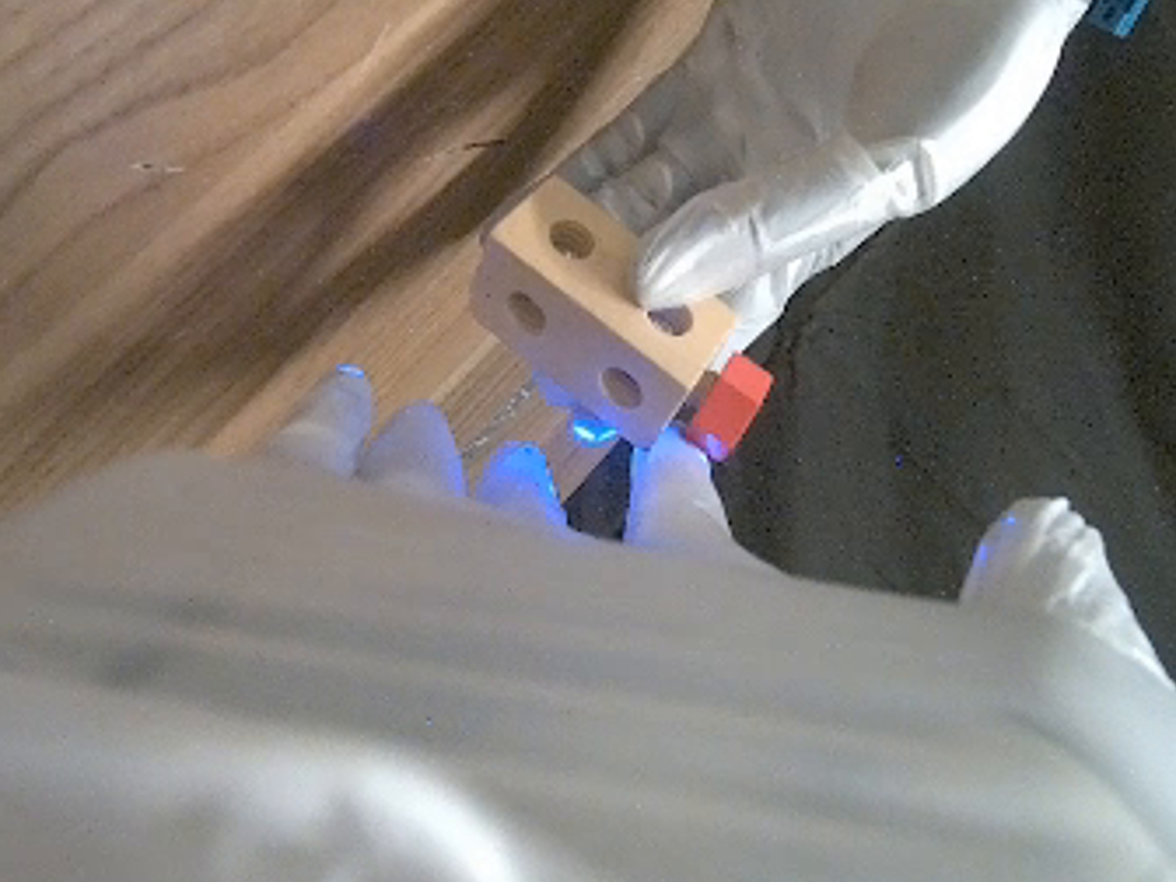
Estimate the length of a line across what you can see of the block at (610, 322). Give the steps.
Real size ~ 6.6 cm
Opposite edges: (493, 231), (692, 386)
Size in the image = sqrt((692 - 493)**2 + (386 - 231)**2) = 252 px
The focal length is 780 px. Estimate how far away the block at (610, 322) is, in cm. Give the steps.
Depth = focal length * real size / size in the image = 780 * 6.6 / 252 = 20.4 cm
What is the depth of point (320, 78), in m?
0.20
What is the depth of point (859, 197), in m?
0.21
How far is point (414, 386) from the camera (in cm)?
34.5
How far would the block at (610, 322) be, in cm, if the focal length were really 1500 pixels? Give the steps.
Depth = focal length * real size / size in the image = 1500 * 6.6 / 252 = 39.3 cm
